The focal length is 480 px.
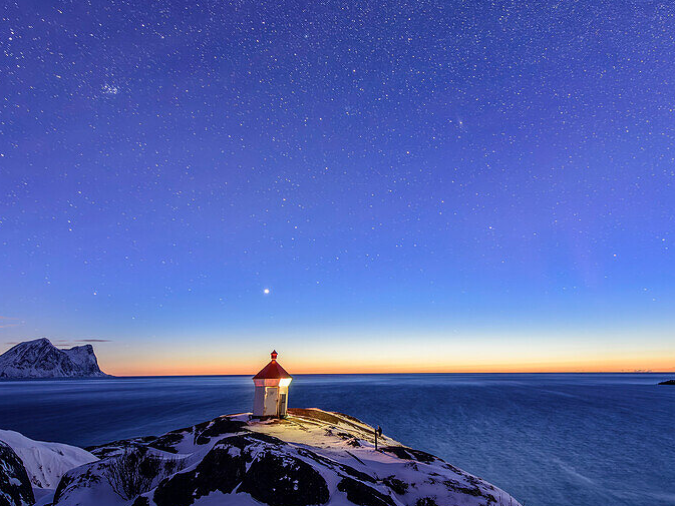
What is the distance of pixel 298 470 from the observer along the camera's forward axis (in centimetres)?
1622

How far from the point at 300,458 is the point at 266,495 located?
5.67 ft

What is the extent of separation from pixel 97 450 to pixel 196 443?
994 cm

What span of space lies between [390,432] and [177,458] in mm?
41200

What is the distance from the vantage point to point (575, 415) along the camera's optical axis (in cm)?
7426

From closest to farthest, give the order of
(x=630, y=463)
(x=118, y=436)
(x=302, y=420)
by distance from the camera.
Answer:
(x=302, y=420)
(x=630, y=463)
(x=118, y=436)

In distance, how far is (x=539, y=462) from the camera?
134 ft

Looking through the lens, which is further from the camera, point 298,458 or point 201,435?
point 201,435

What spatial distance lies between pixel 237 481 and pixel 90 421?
71.9 m

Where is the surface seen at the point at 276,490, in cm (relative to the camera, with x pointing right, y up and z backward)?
(-180, -737, -1568)

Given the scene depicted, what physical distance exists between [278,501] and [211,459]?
299cm

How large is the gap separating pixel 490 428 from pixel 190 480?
51740mm

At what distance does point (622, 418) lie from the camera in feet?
233

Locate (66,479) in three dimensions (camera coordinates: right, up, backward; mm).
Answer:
(-9936, -8395, -19312)

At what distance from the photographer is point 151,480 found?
18.5 metres

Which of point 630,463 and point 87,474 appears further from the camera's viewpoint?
point 630,463

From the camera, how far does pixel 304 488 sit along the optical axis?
1573 centimetres

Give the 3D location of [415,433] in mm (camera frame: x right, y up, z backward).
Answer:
(9318, -20806, -56408)

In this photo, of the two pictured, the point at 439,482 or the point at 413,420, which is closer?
the point at 439,482

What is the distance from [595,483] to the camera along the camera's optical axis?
3403 cm

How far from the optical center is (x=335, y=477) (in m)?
16.6

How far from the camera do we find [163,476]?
60.1 feet

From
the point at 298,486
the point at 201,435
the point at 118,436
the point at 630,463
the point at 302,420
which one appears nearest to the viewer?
the point at 298,486
